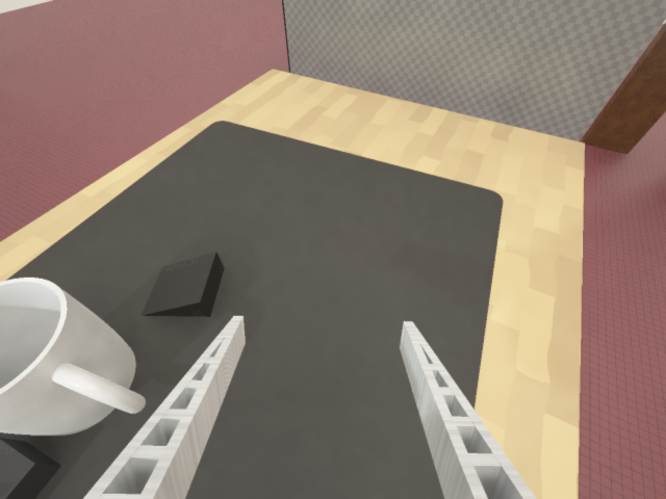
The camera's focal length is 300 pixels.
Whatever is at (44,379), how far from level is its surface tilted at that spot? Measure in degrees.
90
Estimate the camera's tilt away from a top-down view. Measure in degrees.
38
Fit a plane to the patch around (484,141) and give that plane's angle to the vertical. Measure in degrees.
90
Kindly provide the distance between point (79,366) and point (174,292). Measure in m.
0.089
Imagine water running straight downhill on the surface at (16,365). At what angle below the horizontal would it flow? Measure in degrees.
86
